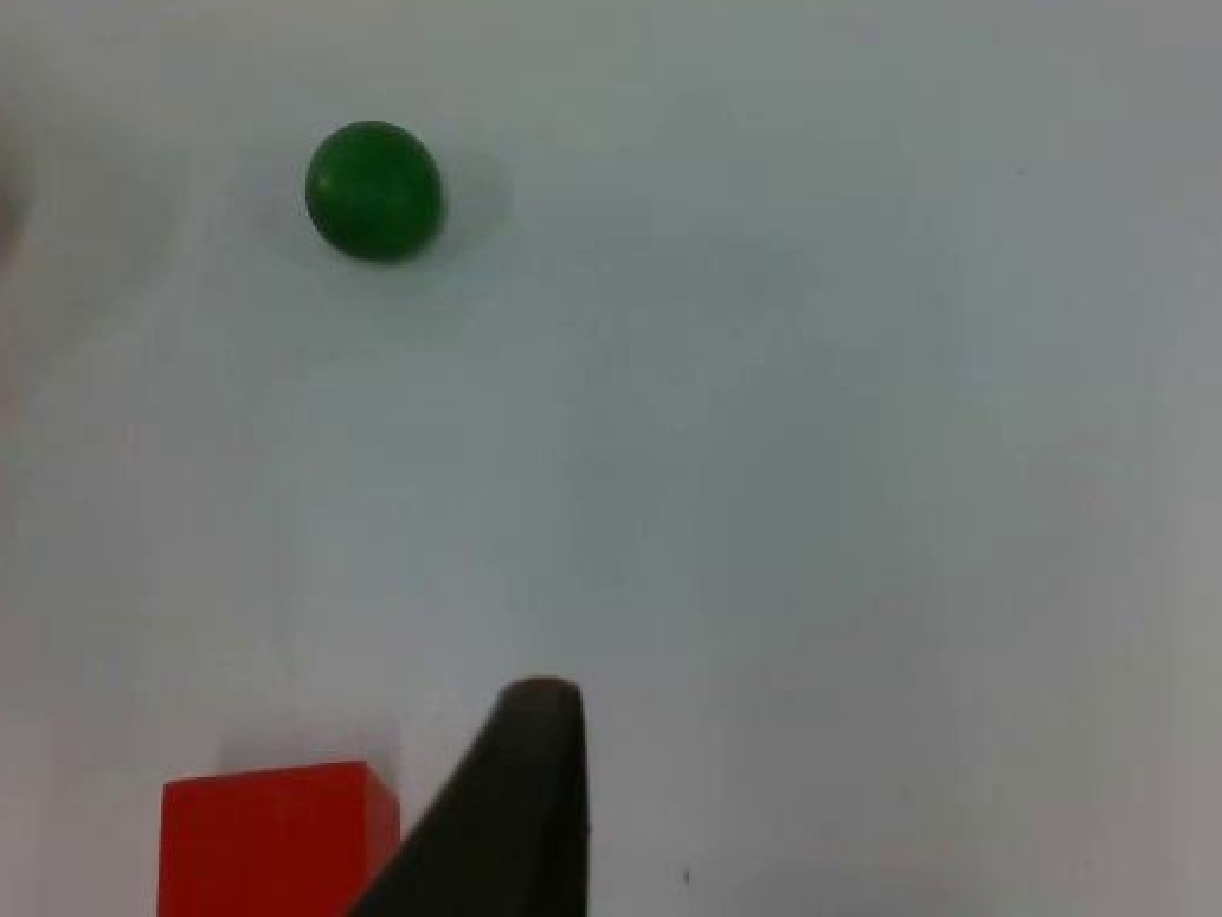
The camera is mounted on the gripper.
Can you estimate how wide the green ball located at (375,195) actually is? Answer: 4.2 centimeters
